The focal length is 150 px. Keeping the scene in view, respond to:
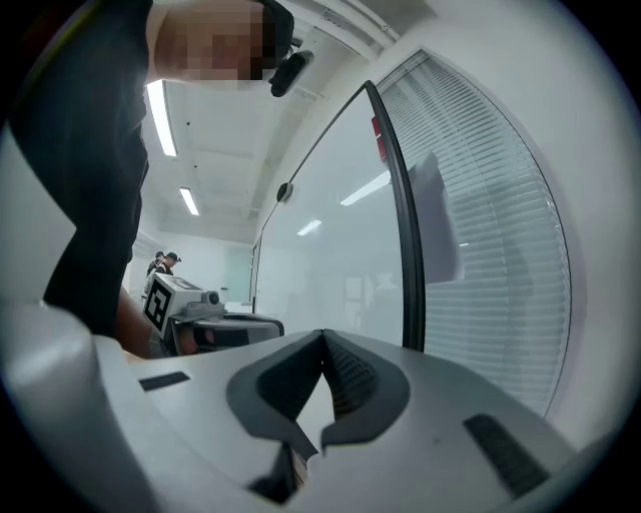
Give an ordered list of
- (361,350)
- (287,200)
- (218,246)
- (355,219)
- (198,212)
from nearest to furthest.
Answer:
1. (361,350)
2. (355,219)
3. (287,200)
4. (198,212)
5. (218,246)

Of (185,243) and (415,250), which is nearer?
(415,250)

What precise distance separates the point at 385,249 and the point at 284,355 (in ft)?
0.553

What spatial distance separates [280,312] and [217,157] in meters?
3.345

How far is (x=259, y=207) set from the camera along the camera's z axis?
13.587 ft

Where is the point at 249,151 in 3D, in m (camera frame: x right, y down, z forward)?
(-1.352, -1.926, 2.297)

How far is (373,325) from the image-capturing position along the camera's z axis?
0.623ft

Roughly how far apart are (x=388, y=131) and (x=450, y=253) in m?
0.206

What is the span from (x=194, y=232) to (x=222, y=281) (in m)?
1.683

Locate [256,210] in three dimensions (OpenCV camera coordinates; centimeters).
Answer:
(-203.2, -139.0, 430.1)

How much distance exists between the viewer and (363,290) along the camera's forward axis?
217 mm

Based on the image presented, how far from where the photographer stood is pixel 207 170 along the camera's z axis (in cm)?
253.2

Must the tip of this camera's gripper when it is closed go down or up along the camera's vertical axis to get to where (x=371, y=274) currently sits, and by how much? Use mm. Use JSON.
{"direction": "up", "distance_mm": 28}

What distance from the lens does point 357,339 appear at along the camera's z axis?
9.3 cm

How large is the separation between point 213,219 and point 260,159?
9.254ft

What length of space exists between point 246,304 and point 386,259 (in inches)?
123.28

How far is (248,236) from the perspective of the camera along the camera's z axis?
4.621 meters

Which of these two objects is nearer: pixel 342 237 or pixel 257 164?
pixel 342 237

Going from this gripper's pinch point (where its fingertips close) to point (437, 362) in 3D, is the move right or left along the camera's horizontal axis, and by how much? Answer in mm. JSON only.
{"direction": "right", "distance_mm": 60}

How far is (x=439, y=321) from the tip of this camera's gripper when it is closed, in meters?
0.133

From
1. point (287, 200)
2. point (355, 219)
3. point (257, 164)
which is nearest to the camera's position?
point (355, 219)

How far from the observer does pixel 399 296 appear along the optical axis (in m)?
0.162

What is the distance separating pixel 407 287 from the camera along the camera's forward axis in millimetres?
148

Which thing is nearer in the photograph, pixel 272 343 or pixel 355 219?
pixel 272 343

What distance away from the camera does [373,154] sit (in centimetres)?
22.3

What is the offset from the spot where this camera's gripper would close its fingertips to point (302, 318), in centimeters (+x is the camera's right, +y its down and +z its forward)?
(-4.7, 11.2, 27.7)

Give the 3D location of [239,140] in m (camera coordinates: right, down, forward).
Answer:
(-1.441, -1.997, 2.037)
